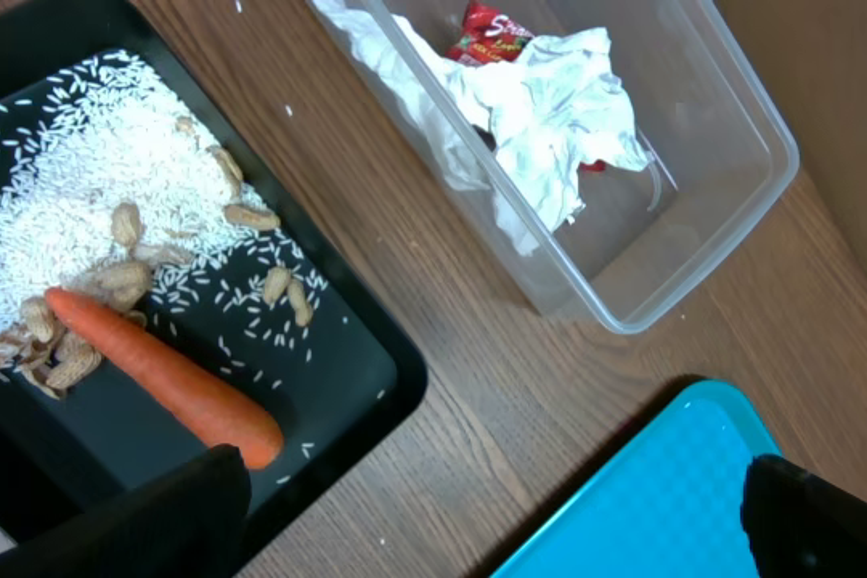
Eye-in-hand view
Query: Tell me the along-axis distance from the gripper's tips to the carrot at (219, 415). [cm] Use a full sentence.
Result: Measured along the approach axis, the fingertips are short of the carrot at (219, 415) by 13.8 cm.
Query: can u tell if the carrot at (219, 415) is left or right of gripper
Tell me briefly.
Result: The carrot at (219, 415) lies to the gripper's left.
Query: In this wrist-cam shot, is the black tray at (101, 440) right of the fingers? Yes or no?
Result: no
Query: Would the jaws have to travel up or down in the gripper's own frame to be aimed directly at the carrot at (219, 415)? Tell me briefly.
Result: Move the gripper down.
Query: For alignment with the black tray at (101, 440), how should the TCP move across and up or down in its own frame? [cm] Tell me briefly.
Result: Move 20.5 cm left and 11.5 cm down.
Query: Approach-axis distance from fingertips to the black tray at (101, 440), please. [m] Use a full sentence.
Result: Projected onto the approach axis, the distance from the fingertips to the black tray at (101, 440) comes to 0.135 m.
